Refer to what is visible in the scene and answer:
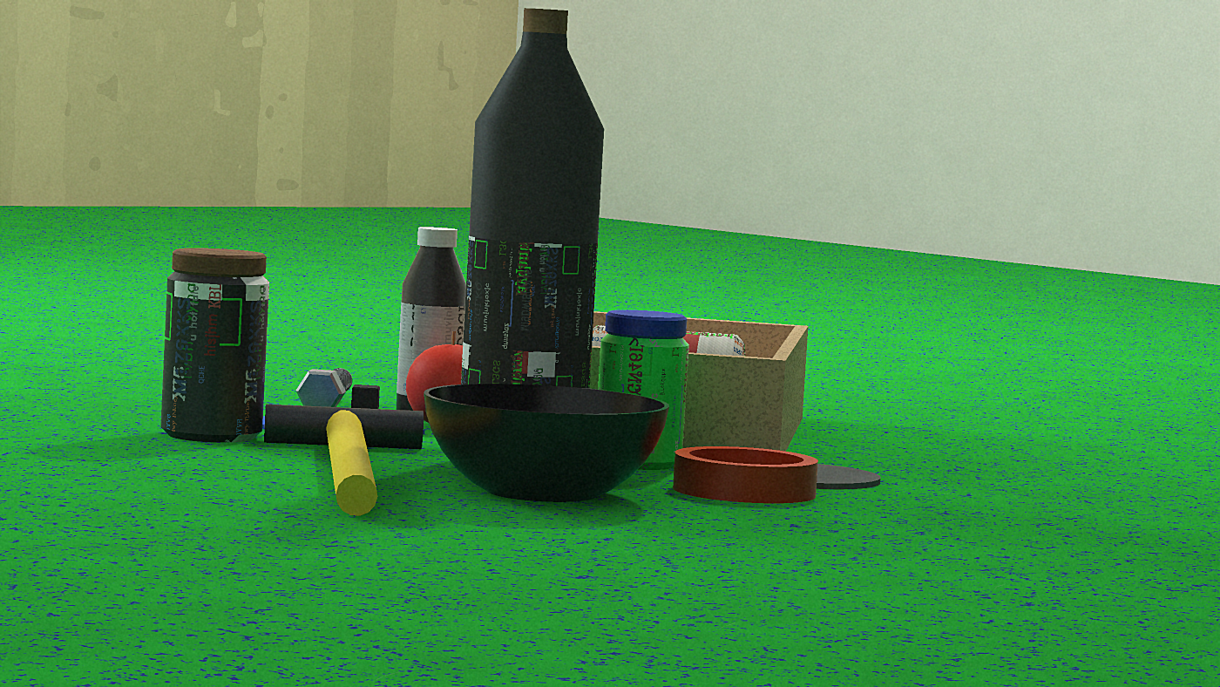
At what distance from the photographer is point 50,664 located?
4.550ft

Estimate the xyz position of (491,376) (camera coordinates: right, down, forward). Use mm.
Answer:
(-80, 22, 2095)

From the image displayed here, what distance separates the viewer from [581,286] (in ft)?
6.89

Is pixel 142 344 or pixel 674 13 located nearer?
pixel 142 344

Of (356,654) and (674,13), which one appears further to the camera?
(674,13)

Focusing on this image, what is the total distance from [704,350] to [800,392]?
14.7 centimetres

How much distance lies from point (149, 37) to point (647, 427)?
3.02 metres

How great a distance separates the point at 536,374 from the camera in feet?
6.85

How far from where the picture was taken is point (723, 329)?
2.50 meters

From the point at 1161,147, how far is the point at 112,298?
1867 millimetres

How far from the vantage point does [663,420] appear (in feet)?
6.49

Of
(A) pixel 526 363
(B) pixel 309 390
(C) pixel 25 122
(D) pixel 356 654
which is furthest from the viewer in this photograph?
(C) pixel 25 122

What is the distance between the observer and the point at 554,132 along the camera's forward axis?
207.5cm

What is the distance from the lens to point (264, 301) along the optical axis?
2167 millimetres

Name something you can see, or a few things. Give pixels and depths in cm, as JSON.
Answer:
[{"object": "hammer", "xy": [346, 442], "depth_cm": 200.4}, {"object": "bottle", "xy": [534, 219], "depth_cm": 207.9}]

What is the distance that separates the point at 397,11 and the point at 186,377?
311.6 centimetres

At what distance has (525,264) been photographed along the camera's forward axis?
208.2 cm

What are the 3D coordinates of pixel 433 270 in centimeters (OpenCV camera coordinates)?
(-13.4, -5.5, 236.6)
